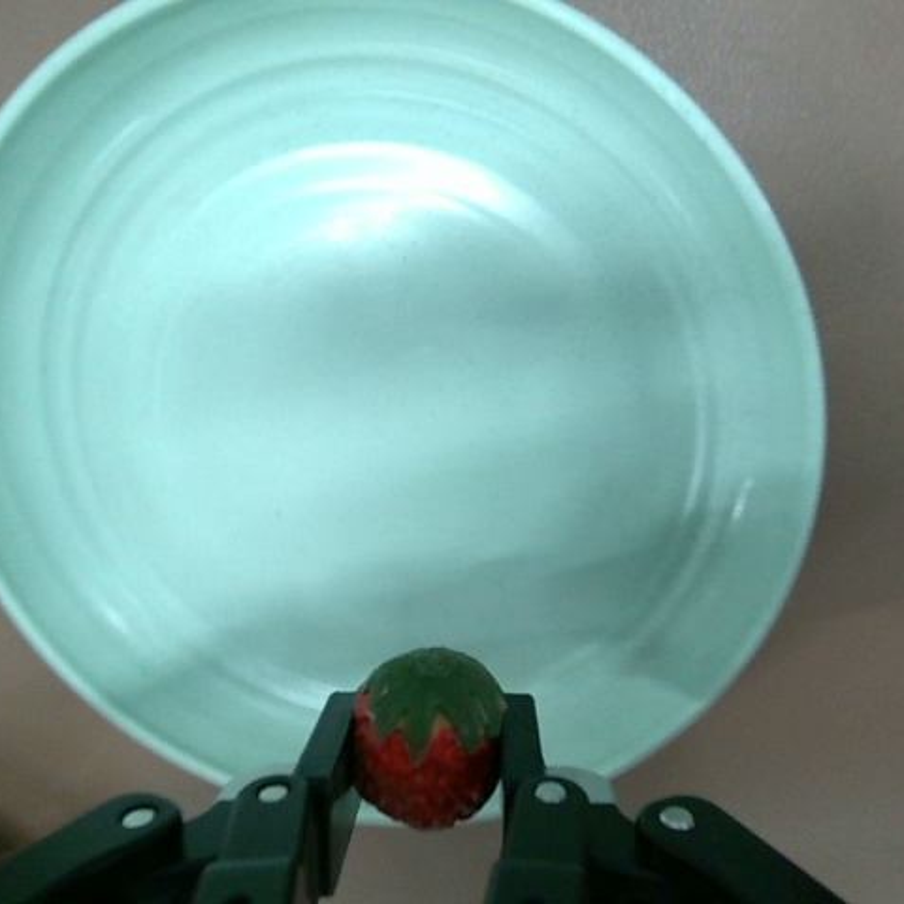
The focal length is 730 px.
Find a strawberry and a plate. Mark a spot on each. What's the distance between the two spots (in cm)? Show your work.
Strawberry: pixel (428, 739), depth ~ 13.5 cm
Plate: pixel (93, 622), depth ~ 18.7 cm
Difference across the image ~ 9.1 cm
Depth difference = 18.7 - 13.5 = 5.2 cm
Distance = sqrt(difference across the image**2 + depth difference**2) = sqrt(9.1**2 + 5.2**2) = 10.5 cm
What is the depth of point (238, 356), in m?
0.174
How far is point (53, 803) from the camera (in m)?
0.235
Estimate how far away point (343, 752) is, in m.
0.137
